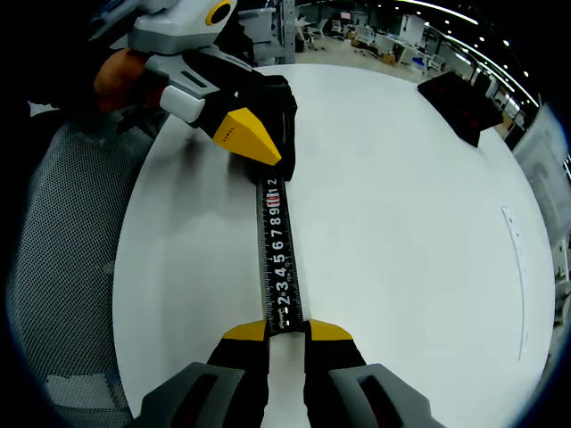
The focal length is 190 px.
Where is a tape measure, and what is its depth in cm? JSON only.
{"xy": [284, 316], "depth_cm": 10.7}
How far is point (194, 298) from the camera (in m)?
0.129
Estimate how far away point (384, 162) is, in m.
0.181
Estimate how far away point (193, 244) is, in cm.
14.6
